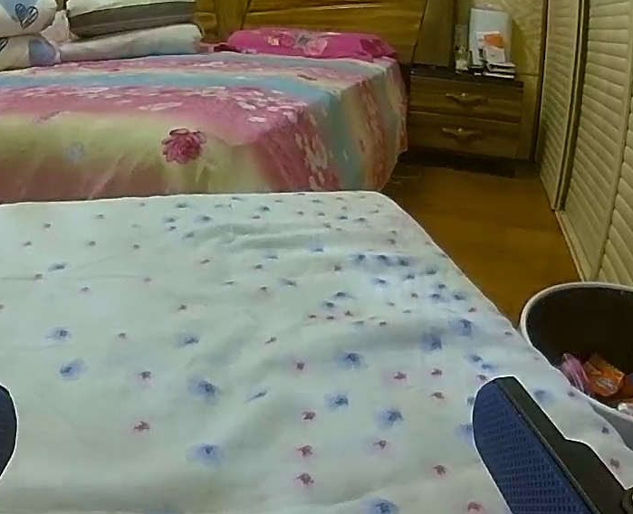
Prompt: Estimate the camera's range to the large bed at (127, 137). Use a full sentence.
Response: The estimated depth of the large bed at (127, 137) from the camera is 827 millimetres.

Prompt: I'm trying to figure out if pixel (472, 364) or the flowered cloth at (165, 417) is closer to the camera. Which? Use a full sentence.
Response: Of pixel (472, 364) and the flowered cloth at (165, 417), the one in front from the camera's view is the flowered cloth at (165, 417).

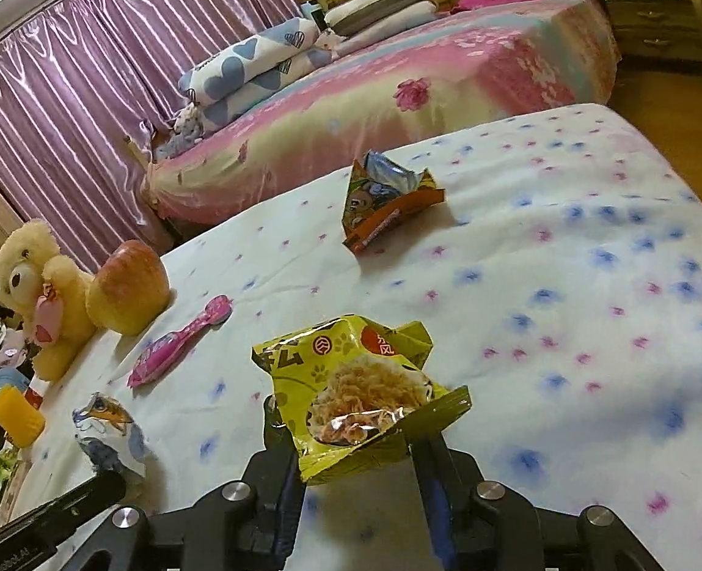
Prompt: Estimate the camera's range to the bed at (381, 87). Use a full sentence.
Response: The estimated depth of the bed at (381, 87) from the camera is 607 millimetres.

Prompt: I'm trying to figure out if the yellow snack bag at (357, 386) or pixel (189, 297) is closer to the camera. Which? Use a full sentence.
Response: Of the yellow snack bag at (357, 386) and pixel (189, 297), the one in front from the camera's view is the yellow snack bag at (357, 386).

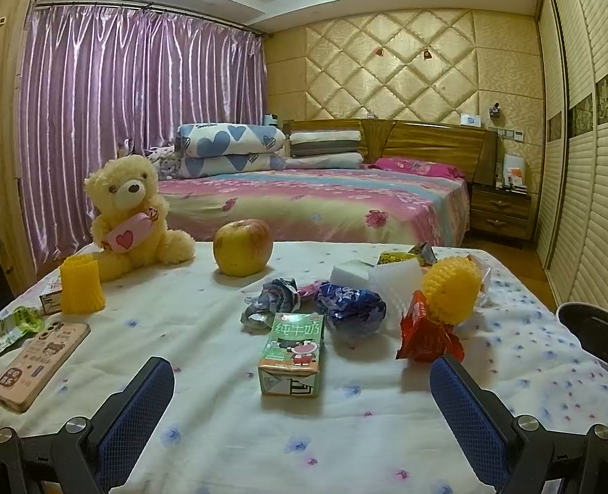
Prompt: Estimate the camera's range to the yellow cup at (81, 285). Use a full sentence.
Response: The estimated depth of the yellow cup at (81, 285) from the camera is 342 millimetres.

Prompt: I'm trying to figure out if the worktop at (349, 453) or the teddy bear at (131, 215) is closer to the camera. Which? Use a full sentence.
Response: Of the worktop at (349, 453) and the teddy bear at (131, 215), the one in front from the camera's view is the worktop.

